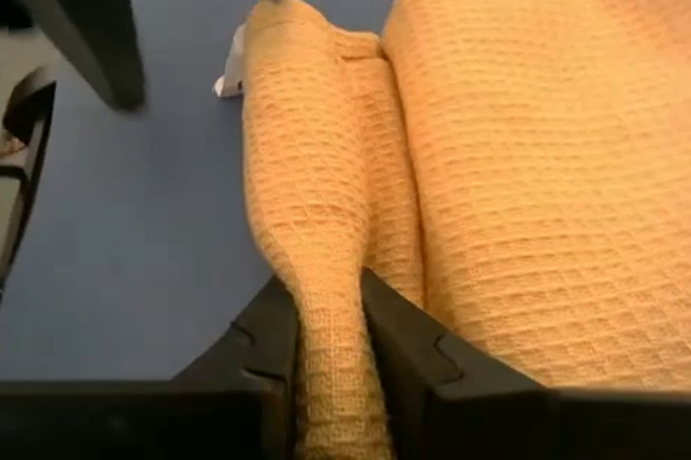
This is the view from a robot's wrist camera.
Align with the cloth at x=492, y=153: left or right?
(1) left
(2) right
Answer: (2) right
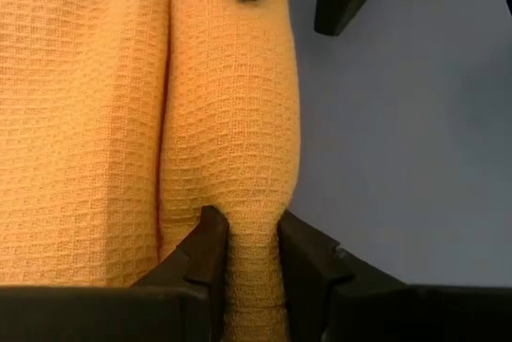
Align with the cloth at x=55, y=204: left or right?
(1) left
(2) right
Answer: (1) left
